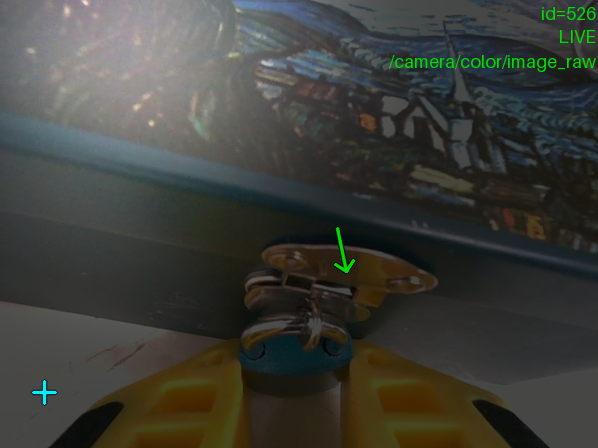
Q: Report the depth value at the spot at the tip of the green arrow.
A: about 5.7 cm
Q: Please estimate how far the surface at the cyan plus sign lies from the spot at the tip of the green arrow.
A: about 8.1 cm
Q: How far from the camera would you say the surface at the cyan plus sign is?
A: about 8.7 cm
